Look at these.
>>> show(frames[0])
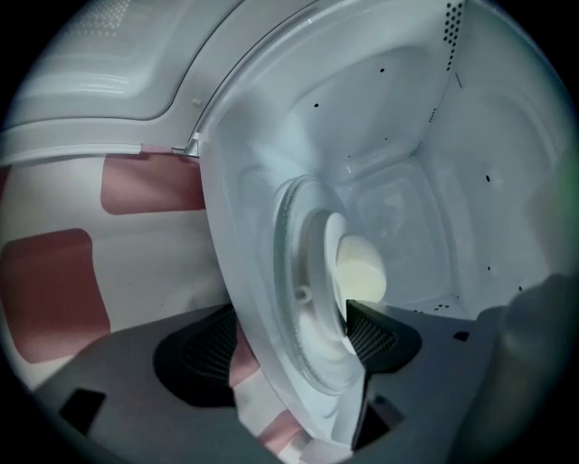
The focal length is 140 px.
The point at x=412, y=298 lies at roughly 20.2 cm from the camera.
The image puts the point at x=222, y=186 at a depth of 6.7 cm.
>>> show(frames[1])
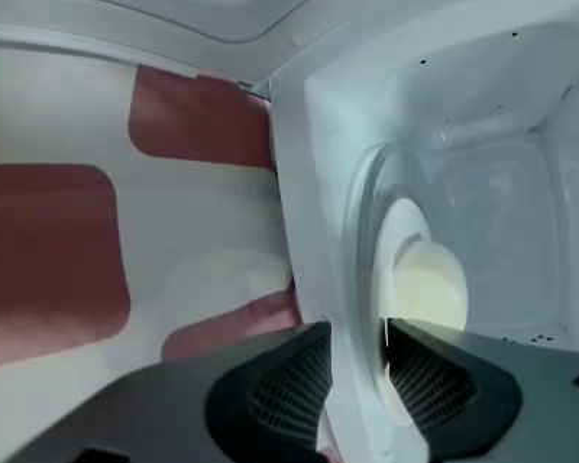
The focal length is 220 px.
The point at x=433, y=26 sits 5.4 cm from the camera.
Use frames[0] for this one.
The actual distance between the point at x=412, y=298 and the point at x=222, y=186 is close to 34.5 cm.
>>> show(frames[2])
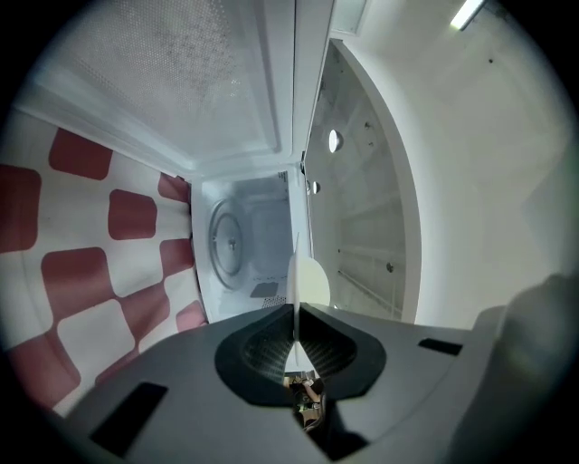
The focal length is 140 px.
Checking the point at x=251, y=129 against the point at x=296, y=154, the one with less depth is the point at x=251, y=129.
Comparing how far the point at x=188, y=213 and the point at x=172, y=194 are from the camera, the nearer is the point at x=172, y=194.
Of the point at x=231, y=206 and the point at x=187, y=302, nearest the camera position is the point at x=187, y=302.
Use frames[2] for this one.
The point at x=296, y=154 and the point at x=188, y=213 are 24.8 cm apart.
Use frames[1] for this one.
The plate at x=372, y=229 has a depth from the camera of 11.4 cm.
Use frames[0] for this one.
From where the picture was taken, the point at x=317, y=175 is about 18.5 cm away.
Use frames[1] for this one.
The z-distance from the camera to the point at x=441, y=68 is 10.1 cm.
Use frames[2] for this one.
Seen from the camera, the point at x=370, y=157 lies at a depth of 270.9 cm.
